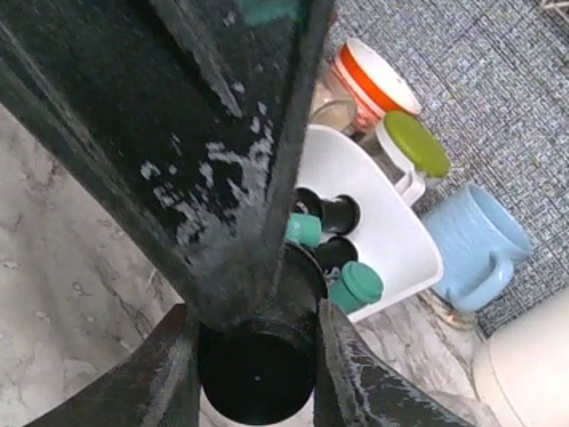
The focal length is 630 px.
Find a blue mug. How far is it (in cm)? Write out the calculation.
Position in the image: (480, 240)
Opposite edges: (431, 211), (506, 286)
Apparent size = sqrt((506 - 431)^2 + (286 - 211)^2) = 106 px
True size: about 10.3 cm
Distance from the camera = focal length * true size / apparent size = 630 * 10.3 / 106 = 61.2 cm
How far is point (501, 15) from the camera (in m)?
0.683
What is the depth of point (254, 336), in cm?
12.5
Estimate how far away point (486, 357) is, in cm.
56.2
